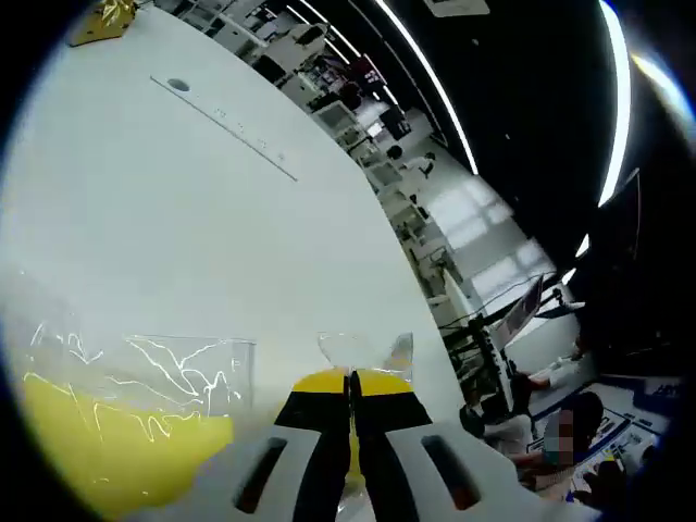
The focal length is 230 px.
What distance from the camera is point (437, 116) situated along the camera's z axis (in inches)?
190.34

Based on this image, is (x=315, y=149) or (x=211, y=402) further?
(x=315, y=149)

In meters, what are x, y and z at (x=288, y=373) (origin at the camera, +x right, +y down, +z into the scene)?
(-0.044, 0.078, 0.143)

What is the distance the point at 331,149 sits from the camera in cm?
70.1

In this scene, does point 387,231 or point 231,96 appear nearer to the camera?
point 231,96

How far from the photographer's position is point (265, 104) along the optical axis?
1.381ft

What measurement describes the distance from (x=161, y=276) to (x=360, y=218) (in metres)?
0.440

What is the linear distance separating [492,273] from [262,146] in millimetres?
4770

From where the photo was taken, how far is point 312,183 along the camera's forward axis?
1.256ft

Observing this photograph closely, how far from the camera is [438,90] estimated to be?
10.259 feet

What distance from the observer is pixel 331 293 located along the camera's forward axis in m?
0.247

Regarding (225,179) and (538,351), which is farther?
(538,351)

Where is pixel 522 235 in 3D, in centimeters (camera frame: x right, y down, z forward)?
(361.5, -54.7, 389.9)

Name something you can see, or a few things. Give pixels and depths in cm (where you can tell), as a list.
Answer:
- white table [163, 218]: 11.6 cm
- clear plastic bag [368, 350]
- yellow silicone block [103, 452]

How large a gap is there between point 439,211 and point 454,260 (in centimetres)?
131.9

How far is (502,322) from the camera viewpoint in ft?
1.745

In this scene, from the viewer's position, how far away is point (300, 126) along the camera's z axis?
0.553 meters

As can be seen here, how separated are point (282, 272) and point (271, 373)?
0.306ft
